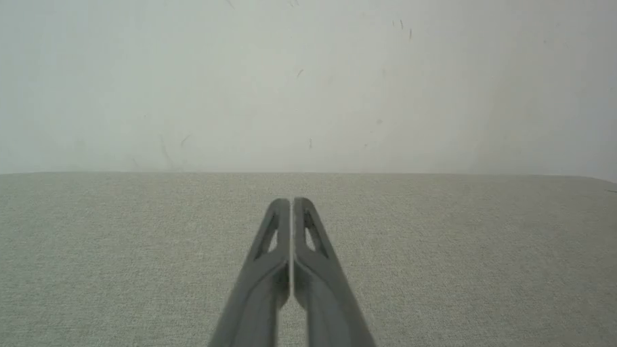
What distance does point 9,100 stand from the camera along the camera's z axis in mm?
525

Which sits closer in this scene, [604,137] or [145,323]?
[145,323]

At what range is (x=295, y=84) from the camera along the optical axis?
22.39 inches

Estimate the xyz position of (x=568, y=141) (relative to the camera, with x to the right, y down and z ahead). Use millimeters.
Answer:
(551, -68, 701)

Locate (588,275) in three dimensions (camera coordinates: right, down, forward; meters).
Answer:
(0.246, 0.090, 0.293)

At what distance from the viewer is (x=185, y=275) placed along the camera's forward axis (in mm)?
275

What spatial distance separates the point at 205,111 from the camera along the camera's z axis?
0.574 m

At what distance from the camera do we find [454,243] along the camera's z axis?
1.060 ft

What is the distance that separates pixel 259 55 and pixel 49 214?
0.362m

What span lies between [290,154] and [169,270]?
38.3cm

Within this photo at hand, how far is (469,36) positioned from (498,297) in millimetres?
467

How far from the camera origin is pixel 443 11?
0.540m

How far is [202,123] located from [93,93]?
0.180m

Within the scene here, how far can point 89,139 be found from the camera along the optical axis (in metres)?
0.576

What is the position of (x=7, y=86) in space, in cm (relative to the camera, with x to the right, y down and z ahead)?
(-49.1, -14.1, 51.2)

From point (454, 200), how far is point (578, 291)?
0.147 meters

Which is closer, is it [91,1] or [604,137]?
[91,1]

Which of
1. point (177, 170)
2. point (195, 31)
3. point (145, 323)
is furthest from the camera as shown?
point (177, 170)

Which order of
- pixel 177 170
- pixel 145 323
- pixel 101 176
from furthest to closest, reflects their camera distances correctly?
pixel 177 170
pixel 101 176
pixel 145 323

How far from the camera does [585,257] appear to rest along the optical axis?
313mm

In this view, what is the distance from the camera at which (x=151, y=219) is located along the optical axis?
1.139 ft

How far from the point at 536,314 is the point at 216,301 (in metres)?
0.242

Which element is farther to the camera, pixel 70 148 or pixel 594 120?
pixel 594 120
